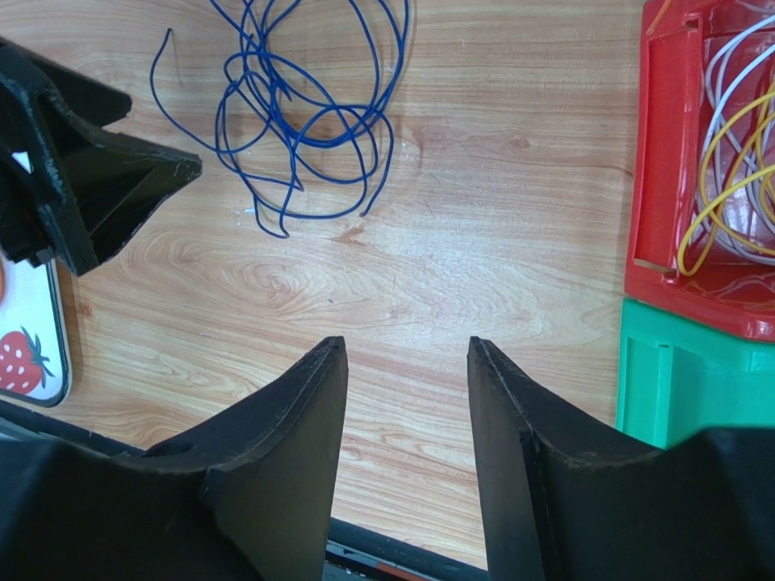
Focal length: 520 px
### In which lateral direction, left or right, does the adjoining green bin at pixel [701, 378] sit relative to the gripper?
Right.

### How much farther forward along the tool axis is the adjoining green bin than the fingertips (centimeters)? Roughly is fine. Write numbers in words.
Four centimetres.

